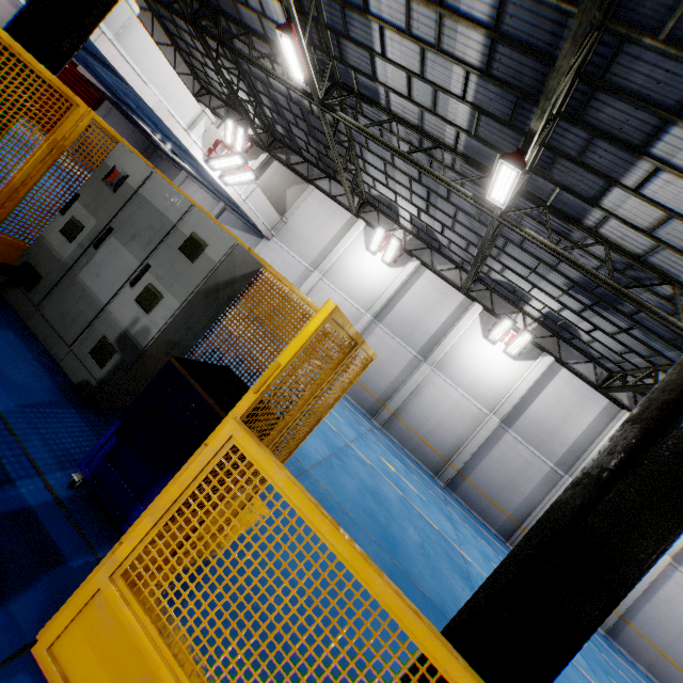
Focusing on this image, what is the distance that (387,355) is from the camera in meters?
17.9

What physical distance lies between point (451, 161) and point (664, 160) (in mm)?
5991

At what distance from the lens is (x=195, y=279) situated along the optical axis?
3385 mm

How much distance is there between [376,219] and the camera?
63.7ft

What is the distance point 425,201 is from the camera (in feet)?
49.0

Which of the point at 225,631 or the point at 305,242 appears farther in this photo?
the point at 305,242

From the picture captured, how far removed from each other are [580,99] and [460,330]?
11009 mm

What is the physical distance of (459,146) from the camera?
35.4ft

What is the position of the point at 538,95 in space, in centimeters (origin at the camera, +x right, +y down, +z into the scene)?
(443, -553, 768)

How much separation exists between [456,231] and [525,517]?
43.5ft

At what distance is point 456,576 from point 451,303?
43.0ft

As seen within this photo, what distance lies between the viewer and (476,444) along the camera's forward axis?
1609cm

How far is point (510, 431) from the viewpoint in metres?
16.1

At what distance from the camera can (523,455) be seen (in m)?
15.8

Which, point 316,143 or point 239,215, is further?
point 239,215

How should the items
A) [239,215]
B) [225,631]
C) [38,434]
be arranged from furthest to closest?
[239,215] → [38,434] → [225,631]

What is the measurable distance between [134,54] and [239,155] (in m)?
4.19

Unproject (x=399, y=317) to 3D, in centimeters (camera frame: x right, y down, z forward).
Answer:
(309, -127, 1812)

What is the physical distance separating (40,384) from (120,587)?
241cm

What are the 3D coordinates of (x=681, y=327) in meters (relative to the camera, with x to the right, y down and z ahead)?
(8.82, -0.37, 8.86)

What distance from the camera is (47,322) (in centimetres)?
371

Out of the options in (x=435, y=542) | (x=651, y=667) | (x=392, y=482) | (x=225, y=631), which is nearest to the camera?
(x=225, y=631)

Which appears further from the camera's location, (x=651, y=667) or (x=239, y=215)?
(x=239, y=215)
